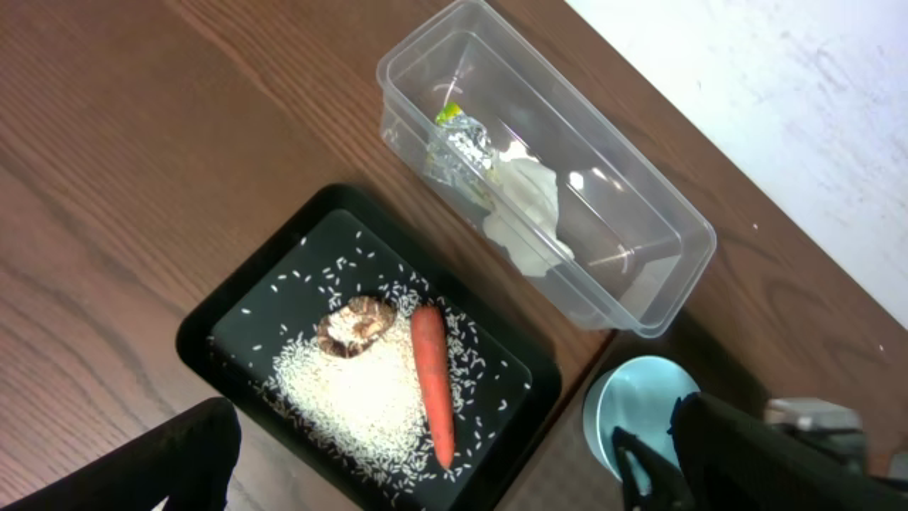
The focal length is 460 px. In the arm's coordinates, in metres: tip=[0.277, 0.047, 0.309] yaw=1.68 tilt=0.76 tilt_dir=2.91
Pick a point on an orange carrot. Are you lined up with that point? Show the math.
Orange carrot: at (427, 327)
Going straight down, the gripper lands at: (342, 385)
Error right in the picture ≈ 0.065 m
Error up in the picture ≈ 0.049 m
Picture right, in the arm's axes = (cos(yaw), sin(yaw)) = (cos(1.68), sin(1.68)) = (-0.109, 0.994)
Picture up, in the arm's axes = (-sin(yaw), cos(yaw)) = (-0.994, -0.109)
Move = error right × picture right + error up × picture up = 0.065 × (-0.109, 0.994) + 0.049 × (-0.994, -0.109) = (-0.056, 0.059) m
New position = tip + move = (0.277, 0.047) + (-0.056, 0.059) = (0.221, 0.106) m
Distance to move = √((-0.056)² + 0.059²) = 0.081 m
Lined up (within 0.02 m)? 0.081 ≥ 0.02, so no
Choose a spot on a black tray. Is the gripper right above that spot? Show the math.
Black tray: at (241, 318)
Going straight down, the gripper lands at: (342, 385)
Error right in the picture ≈ -0.085 m
Error up in the picture ≈ 0.053 m
Picture right, in the arm's axes = (cos(yaw), sin(yaw)) = (cos(1.68), sin(1.68)) = (-0.109, 0.994)
Picture up, in the arm's axes = (-sin(yaw), cos(yaw)) = (-0.994, -0.109)
Move = error right × picture right + error up × picture up = -0.085 × (-0.109, 0.994) + 0.053 × (-0.994, -0.109) = (-0.043, -0.090) m
New position = tip + move = (0.277, 0.047) + (-0.043, -0.090) = (0.234, -0.043) m
Distance to move = √((-0.043)² + (-0.090)²) = 0.100 m
Lined up (within 0.02 m)? 0.100 ≥ 0.02, so no
